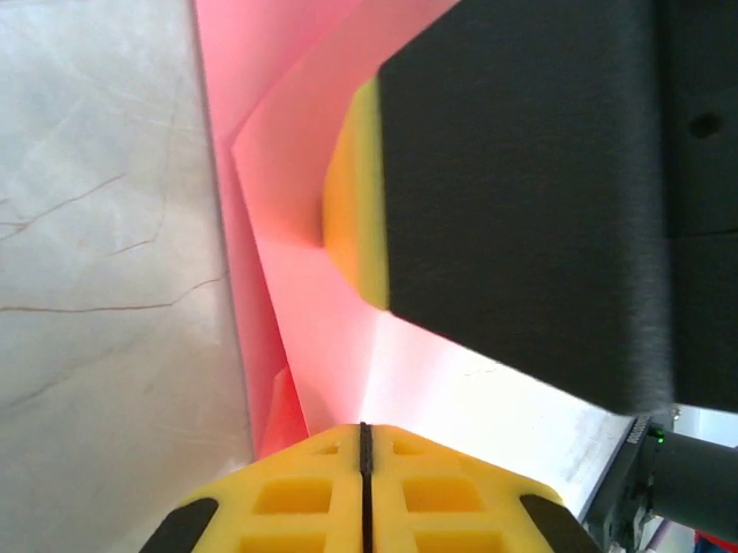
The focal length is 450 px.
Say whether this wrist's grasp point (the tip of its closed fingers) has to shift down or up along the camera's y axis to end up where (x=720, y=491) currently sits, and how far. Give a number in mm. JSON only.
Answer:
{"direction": "down", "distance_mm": 105}

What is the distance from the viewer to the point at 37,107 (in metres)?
0.066

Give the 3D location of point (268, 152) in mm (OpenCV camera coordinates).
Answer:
(-20, -26, 95)

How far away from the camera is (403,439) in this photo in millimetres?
82

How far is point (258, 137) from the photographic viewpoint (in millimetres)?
93

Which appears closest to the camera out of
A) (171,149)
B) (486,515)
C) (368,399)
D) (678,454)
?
(486,515)

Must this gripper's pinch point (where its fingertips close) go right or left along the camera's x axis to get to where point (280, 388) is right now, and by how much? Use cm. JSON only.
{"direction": "left", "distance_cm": 1.9}

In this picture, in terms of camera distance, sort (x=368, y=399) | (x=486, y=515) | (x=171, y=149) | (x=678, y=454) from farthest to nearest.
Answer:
(x=678, y=454)
(x=368, y=399)
(x=171, y=149)
(x=486, y=515)

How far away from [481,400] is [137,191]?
0.455 ft

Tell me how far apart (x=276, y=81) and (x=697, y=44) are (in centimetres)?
7.3

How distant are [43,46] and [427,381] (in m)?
0.123

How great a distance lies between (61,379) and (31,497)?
0.060 feet

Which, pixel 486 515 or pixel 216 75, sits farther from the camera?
pixel 216 75

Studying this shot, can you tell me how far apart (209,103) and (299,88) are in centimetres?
2.3

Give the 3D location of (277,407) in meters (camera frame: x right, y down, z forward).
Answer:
(-0.019, 0.029, 0.102)

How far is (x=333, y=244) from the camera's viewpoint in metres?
0.095

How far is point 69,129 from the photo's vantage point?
69 mm

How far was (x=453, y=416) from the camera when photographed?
157 millimetres

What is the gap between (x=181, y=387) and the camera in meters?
0.085

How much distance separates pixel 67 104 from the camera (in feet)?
0.225

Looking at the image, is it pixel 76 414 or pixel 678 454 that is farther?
pixel 678 454

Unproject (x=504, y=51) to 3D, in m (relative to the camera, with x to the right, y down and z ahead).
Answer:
(0.017, -0.027, 0.054)

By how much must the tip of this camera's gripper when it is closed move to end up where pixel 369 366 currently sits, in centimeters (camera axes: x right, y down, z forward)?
(0.1, -1.1, 3.1)

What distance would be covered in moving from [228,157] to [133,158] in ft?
0.060

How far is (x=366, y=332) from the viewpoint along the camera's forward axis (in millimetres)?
121

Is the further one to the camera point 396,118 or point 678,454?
point 678,454

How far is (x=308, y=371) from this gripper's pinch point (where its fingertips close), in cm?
2.4
